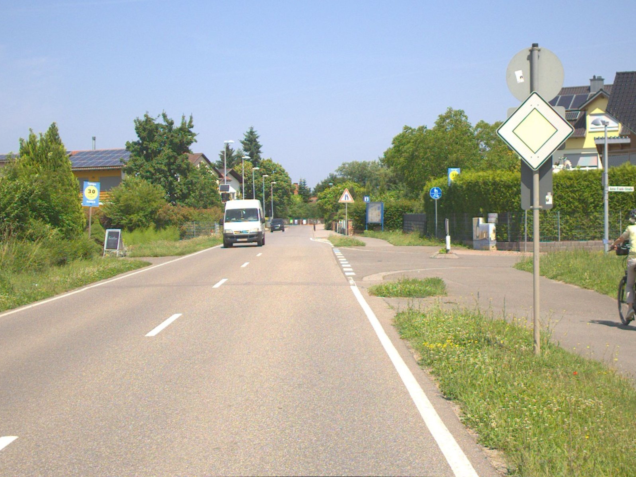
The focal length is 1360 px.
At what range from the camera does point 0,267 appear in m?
31.1

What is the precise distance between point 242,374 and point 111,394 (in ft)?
5.94

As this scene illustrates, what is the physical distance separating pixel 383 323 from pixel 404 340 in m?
2.47

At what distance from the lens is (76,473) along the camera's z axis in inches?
319

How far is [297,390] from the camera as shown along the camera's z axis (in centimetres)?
1210

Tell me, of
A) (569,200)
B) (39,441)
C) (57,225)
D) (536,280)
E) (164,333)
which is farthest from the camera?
(569,200)

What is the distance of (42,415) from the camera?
10.5 meters

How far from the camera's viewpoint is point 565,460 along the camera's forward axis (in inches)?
320

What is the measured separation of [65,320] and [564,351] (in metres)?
8.52

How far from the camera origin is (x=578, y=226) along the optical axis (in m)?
56.7

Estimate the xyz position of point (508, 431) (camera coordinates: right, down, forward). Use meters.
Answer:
(1.29, 1.30, 9.27)

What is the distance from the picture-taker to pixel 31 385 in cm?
1255

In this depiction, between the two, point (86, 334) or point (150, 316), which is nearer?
point (86, 334)

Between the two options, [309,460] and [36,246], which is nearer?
[309,460]

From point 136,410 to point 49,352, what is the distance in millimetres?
5102

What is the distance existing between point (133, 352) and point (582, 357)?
5.04 meters

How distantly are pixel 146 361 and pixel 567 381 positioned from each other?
14.8 feet

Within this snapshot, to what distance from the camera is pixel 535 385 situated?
1156 centimetres

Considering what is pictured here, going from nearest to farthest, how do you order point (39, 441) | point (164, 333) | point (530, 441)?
point (530, 441), point (39, 441), point (164, 333)

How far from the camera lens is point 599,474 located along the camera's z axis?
764 centimetres

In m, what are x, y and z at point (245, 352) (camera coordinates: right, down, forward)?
(-0.82, 1.28, 15.38)

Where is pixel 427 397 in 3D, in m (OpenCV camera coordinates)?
(0.93, 1.34, 11.57)

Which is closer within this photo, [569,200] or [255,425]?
[255,425]
